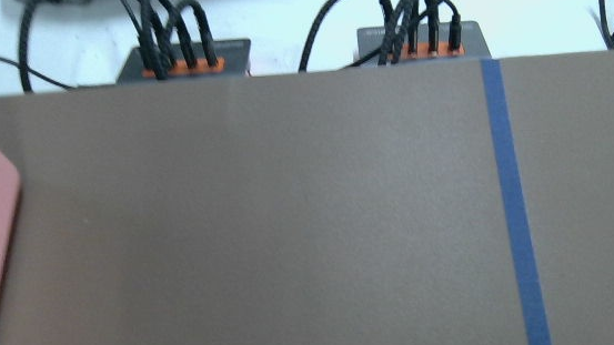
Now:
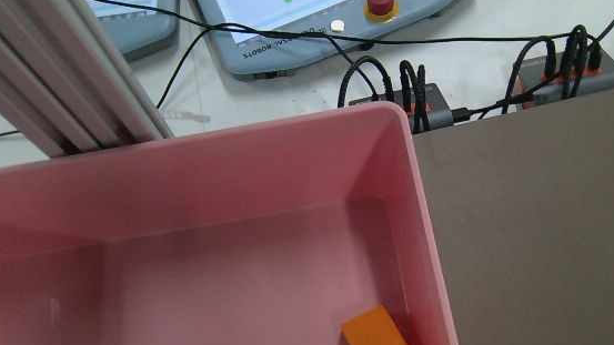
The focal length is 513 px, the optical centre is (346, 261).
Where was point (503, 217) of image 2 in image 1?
[183, 226]
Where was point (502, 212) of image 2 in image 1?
[185, 217]
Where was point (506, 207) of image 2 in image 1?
[194, 212]
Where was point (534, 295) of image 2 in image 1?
out of view
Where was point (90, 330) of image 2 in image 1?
out of view
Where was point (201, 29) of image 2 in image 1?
out of view
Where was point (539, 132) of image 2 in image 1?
[285, 108]
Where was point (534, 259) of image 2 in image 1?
[204, 297]
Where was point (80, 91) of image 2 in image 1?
out of view
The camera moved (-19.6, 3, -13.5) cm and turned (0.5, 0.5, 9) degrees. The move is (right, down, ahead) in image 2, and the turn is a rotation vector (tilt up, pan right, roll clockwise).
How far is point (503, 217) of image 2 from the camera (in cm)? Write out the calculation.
Match in image 1: (183, 226)
Lens distortion: small
With the camera's turn undone = (183, 226) rotated by (-0.5, -0.5, -9) degrees = (175, 257)
Shift in x = 175 - 503 = -328 px
Pixels from centre = 175 - 346 = -171 px
Depth = (focal length · move right - pixels from centre · move ahead) / shift = (513 · (-19.6) - (-171) · (-13.5)) / (-328) = (-10054.8 - 2308.5) / (-328) = -12363.3 / (-328) = 37.7 cm
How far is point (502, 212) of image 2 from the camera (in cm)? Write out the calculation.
Match in image 1: (185, 217)
Lens distortion: small
With the camera's turn undone = (185, 217) rotated by (-0.5, -0.5, -9) degrees = (176, 248)
Shift in x = 176 - 502 = -326 px
Pixels from centre = 176 - 346 = -170 px
Depth = (focal length · move right - pixels from centre · move ahead) / shift = (513 · (-19.6) - (-170) · (-13.5)) / (-326) = (-10054.8 - 2295) / (-326) = -12349.8 / (-326) = 37.9 cm
